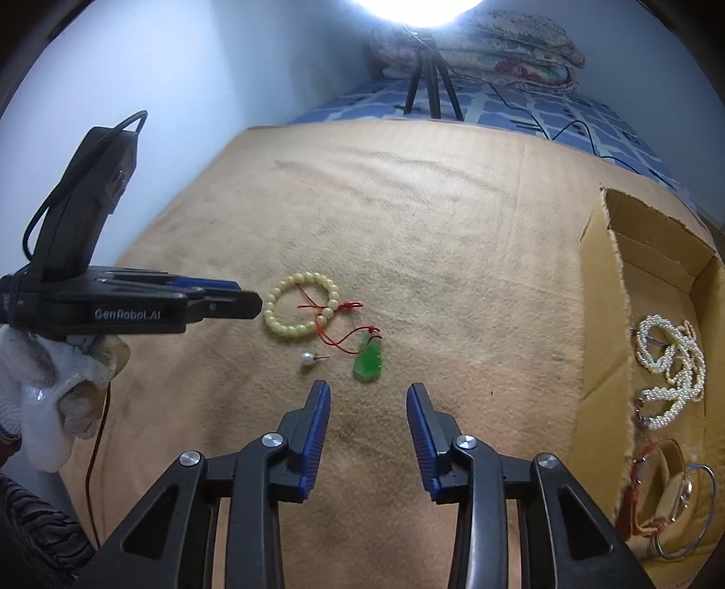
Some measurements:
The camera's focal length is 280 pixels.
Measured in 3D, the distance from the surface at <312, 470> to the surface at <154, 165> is 56.9 centimeters.
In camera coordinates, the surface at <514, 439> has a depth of 12.8 centimeters.
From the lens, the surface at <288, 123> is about 58.1 centimeters away.
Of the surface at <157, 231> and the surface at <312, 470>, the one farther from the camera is the surface at <157, 231>.
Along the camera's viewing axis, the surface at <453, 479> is 6.2 centimeters out.
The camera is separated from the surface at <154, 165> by 35.0 centimeters.
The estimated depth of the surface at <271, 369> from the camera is 18.1 centimeters.
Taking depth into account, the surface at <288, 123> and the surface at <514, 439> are 78.0 centimeters apart.
